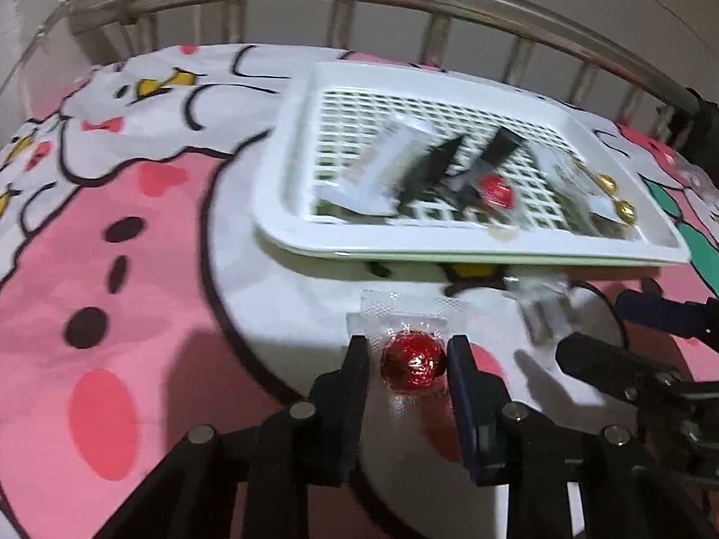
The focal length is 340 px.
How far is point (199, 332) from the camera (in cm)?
12.3
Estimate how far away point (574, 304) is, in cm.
19.3
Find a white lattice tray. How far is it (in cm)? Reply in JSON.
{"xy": [333, 111], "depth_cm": 26.5}
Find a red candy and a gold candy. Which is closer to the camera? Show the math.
Red candy: pixel (413, 357), depth ~ 11.9 cm
Gold candy: pixel (627, 212), depth ~ 23.2 cm
Compare the depths: 11.9 < 23.2
Answer: red candy
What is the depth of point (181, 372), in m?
0.110
